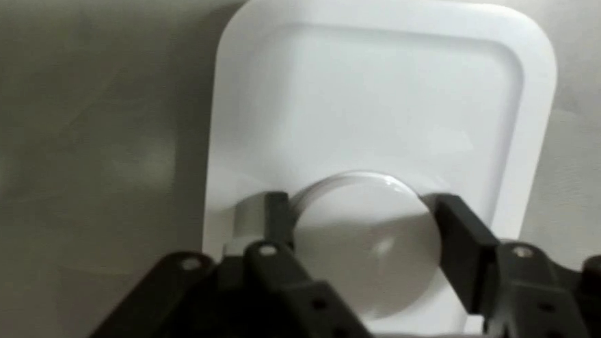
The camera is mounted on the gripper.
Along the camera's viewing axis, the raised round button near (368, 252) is 18 centimetres out.
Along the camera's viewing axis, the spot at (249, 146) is 18 centimetres out.
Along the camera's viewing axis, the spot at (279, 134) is 18 centimetres out.
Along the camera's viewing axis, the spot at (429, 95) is 18 centimetres out.
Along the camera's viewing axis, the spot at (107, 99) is 19 centimetres out.
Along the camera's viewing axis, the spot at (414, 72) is 18 centimetres out.
